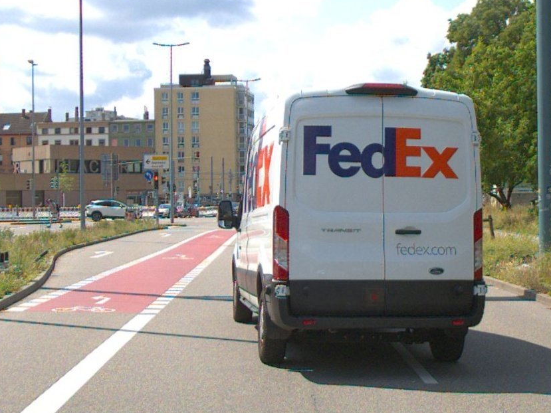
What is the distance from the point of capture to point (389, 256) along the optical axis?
930cm

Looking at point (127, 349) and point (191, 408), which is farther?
point (127, 349)

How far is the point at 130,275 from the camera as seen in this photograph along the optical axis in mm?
23355

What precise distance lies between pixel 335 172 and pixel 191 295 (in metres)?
9.21

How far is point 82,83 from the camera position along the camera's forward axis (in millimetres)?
45939

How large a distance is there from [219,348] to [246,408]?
11.0ft

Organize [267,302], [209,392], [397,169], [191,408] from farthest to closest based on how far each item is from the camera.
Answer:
1. [267,302]
2. [397,169]
3. [209,392]
4. [191,408]

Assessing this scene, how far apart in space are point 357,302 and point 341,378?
2.23ft

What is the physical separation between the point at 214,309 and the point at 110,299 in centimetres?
236

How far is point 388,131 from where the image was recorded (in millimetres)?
9404

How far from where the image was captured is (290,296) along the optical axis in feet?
30.4

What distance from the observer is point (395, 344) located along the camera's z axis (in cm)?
1034

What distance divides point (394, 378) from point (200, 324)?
186 inches

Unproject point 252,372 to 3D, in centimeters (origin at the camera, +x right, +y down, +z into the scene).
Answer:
(-21, 144, 976)

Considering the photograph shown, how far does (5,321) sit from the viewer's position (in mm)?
13964

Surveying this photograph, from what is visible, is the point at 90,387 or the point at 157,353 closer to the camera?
the point at 90,387

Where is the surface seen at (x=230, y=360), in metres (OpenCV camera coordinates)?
(-0.45, 1.45, 10.59)

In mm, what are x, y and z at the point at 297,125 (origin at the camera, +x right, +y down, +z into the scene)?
(193, -677, 9354)

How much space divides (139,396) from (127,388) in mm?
404

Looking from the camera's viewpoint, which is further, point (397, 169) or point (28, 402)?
point (397, 169)

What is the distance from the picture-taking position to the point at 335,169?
367 inches

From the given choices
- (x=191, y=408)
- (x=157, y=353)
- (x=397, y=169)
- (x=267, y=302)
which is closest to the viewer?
(x=191, y=408)

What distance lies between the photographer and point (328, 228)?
9.28 m
